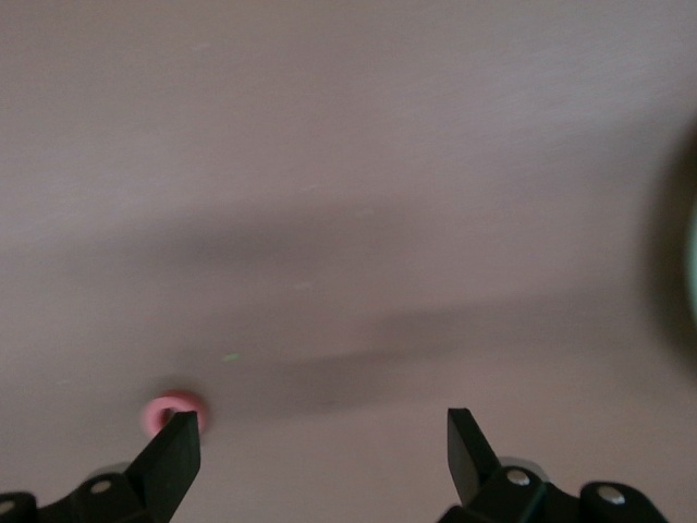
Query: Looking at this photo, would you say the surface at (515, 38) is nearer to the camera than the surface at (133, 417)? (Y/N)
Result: Y
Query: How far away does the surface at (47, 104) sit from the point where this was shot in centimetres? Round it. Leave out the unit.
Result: 22
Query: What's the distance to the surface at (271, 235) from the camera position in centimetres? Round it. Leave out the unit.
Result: 23
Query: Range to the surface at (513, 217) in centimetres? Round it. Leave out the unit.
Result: 22
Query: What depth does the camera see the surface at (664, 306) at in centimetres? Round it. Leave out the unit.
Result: 22
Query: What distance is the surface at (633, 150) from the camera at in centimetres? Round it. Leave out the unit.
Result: 20
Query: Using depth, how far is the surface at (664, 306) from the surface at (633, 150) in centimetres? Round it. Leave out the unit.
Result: 8
